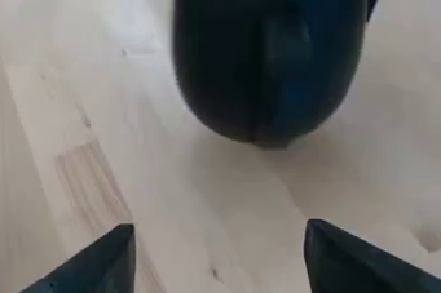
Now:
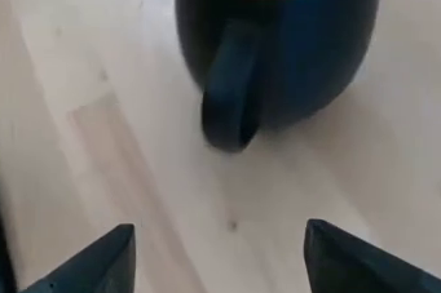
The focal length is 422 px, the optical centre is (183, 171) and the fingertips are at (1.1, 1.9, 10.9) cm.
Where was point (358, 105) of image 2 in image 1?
[333, 144]
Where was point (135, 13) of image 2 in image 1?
[119, 60]
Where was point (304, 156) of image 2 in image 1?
[280, 188]
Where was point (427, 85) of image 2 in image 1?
[397, 128]
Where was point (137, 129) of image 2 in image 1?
[119, 175]
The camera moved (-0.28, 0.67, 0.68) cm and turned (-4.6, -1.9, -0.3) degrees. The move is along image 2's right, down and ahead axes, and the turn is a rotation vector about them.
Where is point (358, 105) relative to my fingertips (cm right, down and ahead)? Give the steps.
In image 1: (333, 144)
Lens distortion: small
With the camera's turn undone = (333, 144) rotated by (4.6, 1.9, 0.3) degrees = (351, 110)
Parallax in x = 351 - 358 = -7 px, too small to triangulate
Estimated depth ≈ 26.4 cm
Right of the camera = (x - centre x) · depth / focal length = (358 - 183) · 26.4 / 422 = 10.9 cm
Down from the camera = (y - centre y) · depth / focal length = (105 - 171) · 26.4 / 422 = -4.1 cm
Offset = (right, down, depth) - fingertips = (10.9, -4.1, 26.4) - (1.1, 1.9, 10.9) = (9.8, -6.0, 15.5) cm
Between the fingers? no
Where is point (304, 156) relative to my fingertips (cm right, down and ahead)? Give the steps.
In image 1: (280, 188)
Lens distortion: small
With the camera's turn undone = (280, 188) rotated by (4.6, 1.9, 0.3) degrees = (295, 155)
Parallax in x = 295 - 304 = -9 px, too small to triangulate
Estimated depth ≈ 25.3 cm
Right of the camera = (x - centre x) · depth / focal length = (304 - 183) · 25.3 / 422 = 7.3 cm
Down from the camera = (y - centre y) · depth / focal length = (156 - 171) · 25.3 / 422 = -0.9 cm
Offset = (right, down, depth) - fingertips = (7.3, -0.9, 25.3) - (1.1, 1.9, 10.9) = (6.2, -2.8, 14.4) cm
Between the fingers? no
